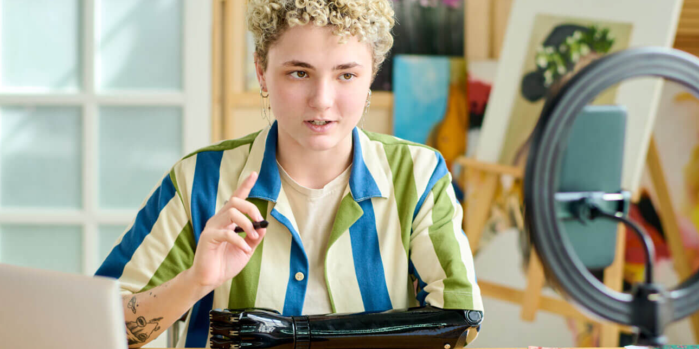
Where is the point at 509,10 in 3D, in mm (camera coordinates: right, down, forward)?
(590, -607, 3277)

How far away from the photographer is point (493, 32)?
330 centimetres

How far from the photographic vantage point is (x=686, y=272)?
3.00 meters

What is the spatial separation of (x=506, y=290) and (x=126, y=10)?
1693 millimetres

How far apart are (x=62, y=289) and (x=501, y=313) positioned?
2.45 meters

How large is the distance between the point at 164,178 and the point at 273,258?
0.81 ft

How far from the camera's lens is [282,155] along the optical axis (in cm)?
162

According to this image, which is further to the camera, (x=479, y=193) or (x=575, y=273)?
(x=479, y=193)

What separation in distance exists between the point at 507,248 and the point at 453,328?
5.64 feet

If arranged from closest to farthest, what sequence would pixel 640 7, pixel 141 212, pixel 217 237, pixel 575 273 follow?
pixel 575 273 < pixel 217 237 < pixel 141 212 < pixel 640 7

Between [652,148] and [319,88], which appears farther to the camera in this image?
[652,148]

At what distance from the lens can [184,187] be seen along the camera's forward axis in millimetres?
1577

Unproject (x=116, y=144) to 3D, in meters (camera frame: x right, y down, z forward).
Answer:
(-0.86, -0.11, 3.25)

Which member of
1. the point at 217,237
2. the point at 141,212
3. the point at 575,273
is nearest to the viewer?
the point at 575,273

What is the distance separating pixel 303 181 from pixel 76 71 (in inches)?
74.7

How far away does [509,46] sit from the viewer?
3.03 metres

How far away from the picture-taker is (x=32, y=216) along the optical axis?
320 centimetres

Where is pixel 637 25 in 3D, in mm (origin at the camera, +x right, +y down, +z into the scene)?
(923, -478, 2847)

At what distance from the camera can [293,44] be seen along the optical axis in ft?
4.90

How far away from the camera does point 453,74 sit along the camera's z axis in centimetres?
323

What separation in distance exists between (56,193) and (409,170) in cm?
200

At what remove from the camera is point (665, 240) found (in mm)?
3155

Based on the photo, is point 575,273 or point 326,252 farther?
point 326,252
